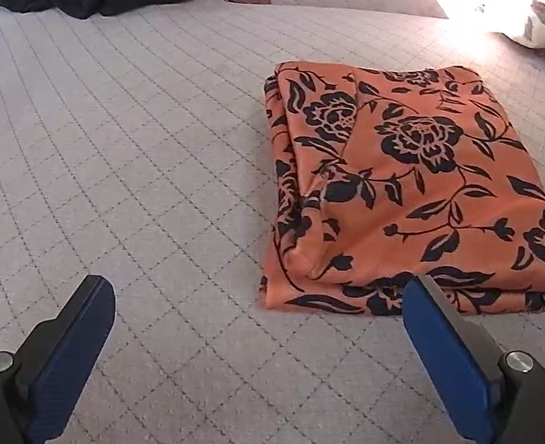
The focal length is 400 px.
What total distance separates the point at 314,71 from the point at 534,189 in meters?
0.216

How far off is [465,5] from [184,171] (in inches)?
28.53

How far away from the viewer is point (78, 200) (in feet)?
0.849

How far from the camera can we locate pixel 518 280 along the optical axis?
21.4 centimetres

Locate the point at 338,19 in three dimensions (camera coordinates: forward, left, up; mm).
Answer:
(533, -102, 297)

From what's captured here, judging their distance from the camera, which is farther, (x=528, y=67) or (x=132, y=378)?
(x=528, y=67)

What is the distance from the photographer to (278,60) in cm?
41.9

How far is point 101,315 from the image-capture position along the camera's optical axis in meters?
0.096

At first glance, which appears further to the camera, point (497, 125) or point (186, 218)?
point (497, 125)

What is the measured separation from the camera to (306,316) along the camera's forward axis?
0.221 meters

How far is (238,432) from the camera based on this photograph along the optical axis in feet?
0.577

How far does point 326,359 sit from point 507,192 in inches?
6.88

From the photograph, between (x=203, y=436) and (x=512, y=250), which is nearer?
(x=203, y=436)

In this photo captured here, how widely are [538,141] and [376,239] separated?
10.55 inches

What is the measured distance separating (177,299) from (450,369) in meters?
0.168

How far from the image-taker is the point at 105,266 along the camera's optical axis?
22.7cm

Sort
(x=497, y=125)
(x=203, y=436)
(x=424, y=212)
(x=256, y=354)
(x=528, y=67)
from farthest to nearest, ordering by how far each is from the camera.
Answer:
(x=528, y=67), (x=497, y=125), (x=424, y=212), (x=256, y=354), (x=203, y=436)

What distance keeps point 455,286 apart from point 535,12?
64.2 cm

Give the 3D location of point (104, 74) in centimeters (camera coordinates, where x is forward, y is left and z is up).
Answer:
(37.8, 18.0, 15.4)

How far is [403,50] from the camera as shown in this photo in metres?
0.474

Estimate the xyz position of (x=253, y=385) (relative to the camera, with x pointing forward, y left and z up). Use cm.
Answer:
(19.3, 0.9, -8.5)

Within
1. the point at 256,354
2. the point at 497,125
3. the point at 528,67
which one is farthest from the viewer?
the point at 528,67

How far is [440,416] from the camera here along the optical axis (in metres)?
0.182
